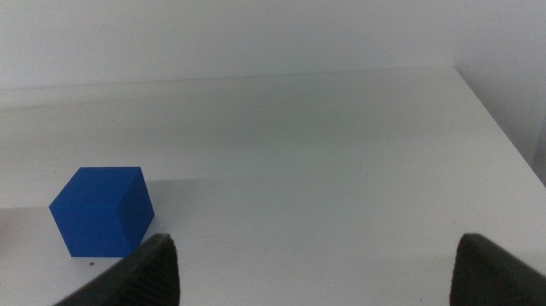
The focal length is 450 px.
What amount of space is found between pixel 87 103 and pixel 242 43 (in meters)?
0.216

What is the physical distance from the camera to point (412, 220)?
14.04 inches

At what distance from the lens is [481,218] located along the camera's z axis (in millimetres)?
353

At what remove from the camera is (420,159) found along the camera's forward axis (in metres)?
0.430

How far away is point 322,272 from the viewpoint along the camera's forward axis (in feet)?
1.043

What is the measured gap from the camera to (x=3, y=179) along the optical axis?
45.0 centimetres

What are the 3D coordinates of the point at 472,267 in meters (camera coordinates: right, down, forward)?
(0.046, 0.027, 0.105)

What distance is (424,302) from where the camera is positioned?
0.289m

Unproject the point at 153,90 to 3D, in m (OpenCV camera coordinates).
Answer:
(-0.161, -0.085, 0.617)

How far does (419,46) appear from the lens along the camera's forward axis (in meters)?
0.605

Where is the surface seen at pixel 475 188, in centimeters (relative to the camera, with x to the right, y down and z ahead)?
(17.4, 3.1, 38.6)

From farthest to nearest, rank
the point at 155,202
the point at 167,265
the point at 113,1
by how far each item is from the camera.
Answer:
1. the point at 113,1
2. the point at 155,202
3. the point at 167,265

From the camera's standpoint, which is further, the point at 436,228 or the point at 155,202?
the point at 155,202

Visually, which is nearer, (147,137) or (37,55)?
(147,137)

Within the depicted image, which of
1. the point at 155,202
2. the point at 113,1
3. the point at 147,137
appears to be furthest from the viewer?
the point at 113,1

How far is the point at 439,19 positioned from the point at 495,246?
542 mm

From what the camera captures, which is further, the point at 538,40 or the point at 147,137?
the point at 538,40

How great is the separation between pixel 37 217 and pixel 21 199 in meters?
0.038

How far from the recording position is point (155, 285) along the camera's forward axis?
10.2cm

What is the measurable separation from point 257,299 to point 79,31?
46.6cm

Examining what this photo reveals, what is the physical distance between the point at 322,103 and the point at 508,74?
0.281 m

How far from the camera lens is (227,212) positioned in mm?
382

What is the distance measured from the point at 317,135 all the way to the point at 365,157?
6.5 centimetres
